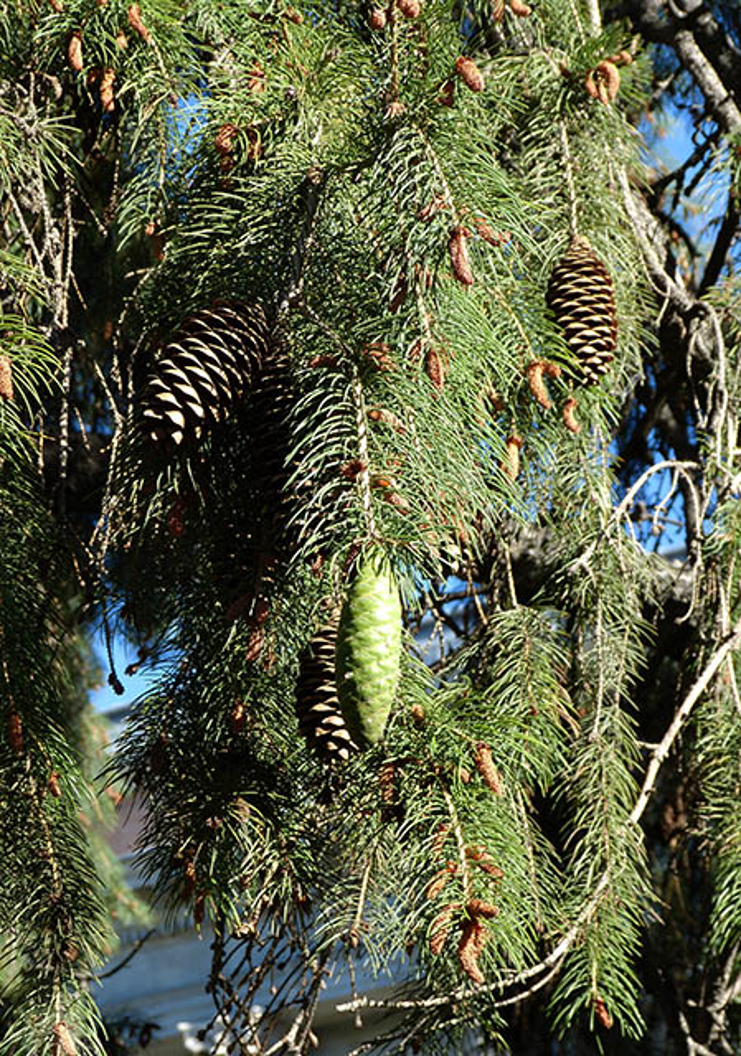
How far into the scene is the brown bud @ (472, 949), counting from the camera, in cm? 119.3 centimeters.
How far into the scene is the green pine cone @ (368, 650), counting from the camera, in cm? 107.1 centimeters.
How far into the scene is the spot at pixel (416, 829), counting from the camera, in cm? 128.4 centimeters.
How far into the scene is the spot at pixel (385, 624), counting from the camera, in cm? 108.3 centimeters.
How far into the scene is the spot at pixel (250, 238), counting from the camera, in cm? 133.9 centimeters.
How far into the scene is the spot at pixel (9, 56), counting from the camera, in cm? 159.1 centimeters.
